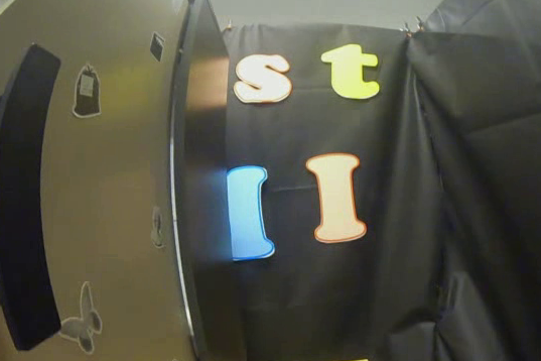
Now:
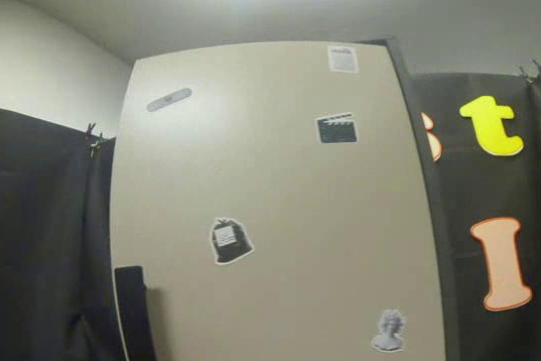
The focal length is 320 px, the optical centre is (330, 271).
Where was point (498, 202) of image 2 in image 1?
[340, 139]
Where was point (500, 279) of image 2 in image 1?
[332, 213]
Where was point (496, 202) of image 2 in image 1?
[338, 139]
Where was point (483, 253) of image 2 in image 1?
[316, 186]
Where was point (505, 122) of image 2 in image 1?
[366, 69]
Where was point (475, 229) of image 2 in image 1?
[310, 163]
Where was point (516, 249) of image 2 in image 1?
[352, 185]
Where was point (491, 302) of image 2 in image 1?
[321, 233]
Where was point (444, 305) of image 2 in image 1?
[176, 220]
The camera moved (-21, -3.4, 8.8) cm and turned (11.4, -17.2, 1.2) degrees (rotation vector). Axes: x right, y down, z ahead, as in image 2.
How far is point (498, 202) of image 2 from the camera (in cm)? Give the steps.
Same point in image 1: (340, 139)
Lens distortion: too large to triangulate
Depth ≈ 87.3 cm
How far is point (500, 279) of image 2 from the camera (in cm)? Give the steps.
Same point in image 1: (332, 213)
Lens distortion: too large to triangulate
Depth ≈ 86.1 cm
